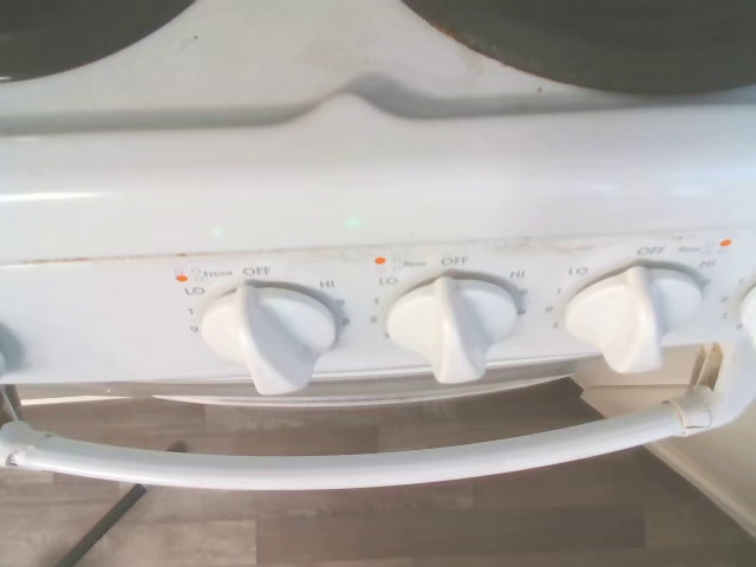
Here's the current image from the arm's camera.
Query: Measure the oven knob near (274, 330) to the burner knob near (623, 315), straight line. Measure in metres. Round it.
Result: 0.13 m.
Query: Planning a pinch grasp on the oven knob near (274, 330): how wide is it? Measure in metres. Round it.
Result: 0.03 m.
Query: please estimate depth for the oven knob near (274, 330)
Measure in metres. Round it.
Result: 0.26 m.
Query: Please tell me the depth of the burner knob near (623, 315) as seen from the camera. Measure in metres. Round it.
Result: 0.26 m.
